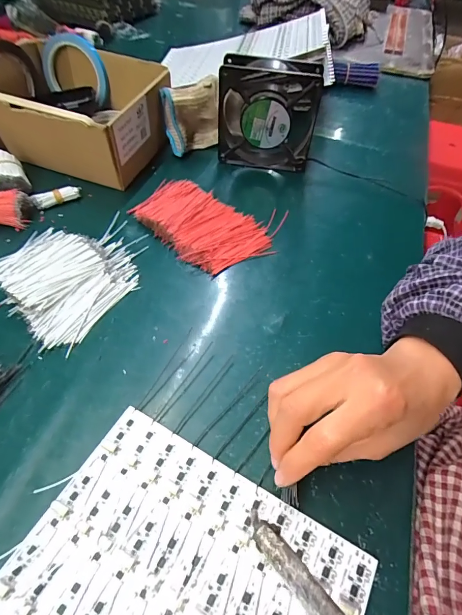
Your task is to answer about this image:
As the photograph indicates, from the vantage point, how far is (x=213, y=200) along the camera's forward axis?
1.389 feet

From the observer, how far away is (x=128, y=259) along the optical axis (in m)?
0.373

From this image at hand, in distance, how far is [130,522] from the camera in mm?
232

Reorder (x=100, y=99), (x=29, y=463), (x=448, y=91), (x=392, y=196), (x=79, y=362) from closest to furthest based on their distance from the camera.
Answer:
1. (x=29, y=463)
2. (x=79, y=362)
3. (x=392, y=196)
4. (x=100, y=99)
5. (x=448, y=91)

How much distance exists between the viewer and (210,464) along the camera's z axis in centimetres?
25.6

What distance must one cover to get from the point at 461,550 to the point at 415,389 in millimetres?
149

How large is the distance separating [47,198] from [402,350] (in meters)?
0.400

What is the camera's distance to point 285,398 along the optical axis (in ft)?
0.733

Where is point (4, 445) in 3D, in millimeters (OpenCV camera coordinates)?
(-165, 100, 260)

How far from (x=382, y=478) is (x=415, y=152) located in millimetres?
477

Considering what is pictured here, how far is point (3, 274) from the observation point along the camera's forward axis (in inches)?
13.22

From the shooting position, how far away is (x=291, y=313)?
1.126ft

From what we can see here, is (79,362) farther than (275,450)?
Yes

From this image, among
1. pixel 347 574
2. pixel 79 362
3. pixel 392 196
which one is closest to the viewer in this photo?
pixel 347 574

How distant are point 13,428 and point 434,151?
3.887ft

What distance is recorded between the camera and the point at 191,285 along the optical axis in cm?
36.2

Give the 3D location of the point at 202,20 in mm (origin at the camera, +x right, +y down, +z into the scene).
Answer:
(-94, -961, 1195)

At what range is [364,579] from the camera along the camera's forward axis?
0.719 feet

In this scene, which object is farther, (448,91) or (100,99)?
(448,91)

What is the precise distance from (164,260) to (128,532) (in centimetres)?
24.6

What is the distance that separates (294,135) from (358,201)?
131 millimetres

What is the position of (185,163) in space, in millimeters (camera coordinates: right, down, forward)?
(-62, -197, 488)

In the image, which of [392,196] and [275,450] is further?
[392,196]
